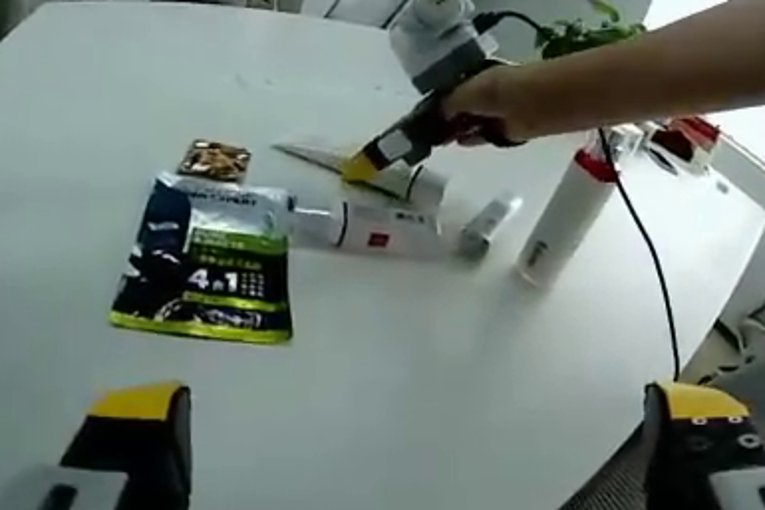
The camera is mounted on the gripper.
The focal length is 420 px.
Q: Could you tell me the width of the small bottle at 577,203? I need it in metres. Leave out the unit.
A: 0.042
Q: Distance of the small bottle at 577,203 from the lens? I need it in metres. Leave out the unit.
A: 0.332
